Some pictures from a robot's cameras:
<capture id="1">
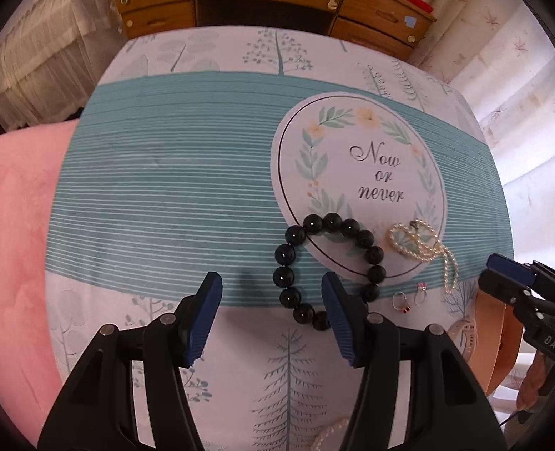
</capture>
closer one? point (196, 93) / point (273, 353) Point (273, 353) sits closer.
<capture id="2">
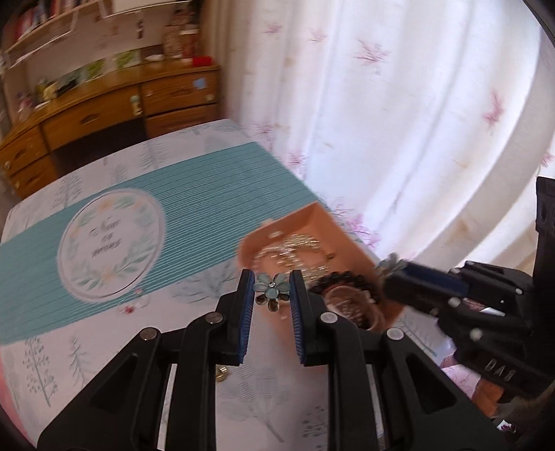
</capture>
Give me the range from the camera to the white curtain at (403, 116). Estimated at 298 mm.
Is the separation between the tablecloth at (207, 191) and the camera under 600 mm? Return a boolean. True
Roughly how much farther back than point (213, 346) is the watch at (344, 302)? Around 173 mm deeper.
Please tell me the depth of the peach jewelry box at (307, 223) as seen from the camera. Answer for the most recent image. About 313 mm from the camera.
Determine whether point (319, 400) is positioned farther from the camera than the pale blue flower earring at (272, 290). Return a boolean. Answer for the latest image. True
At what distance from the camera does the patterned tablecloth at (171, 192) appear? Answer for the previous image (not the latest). Its depth is about 159 mm.
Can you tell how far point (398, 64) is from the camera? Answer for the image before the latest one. 256 mm.
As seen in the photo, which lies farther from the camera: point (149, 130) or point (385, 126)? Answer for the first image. Probably point (385, 126).
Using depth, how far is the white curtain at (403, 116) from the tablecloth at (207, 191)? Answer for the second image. That's roughly 359 mm.
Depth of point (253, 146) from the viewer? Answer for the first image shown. Depth: 178 mm.
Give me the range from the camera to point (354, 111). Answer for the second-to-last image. The camera is 206 mm from point (354, 111).
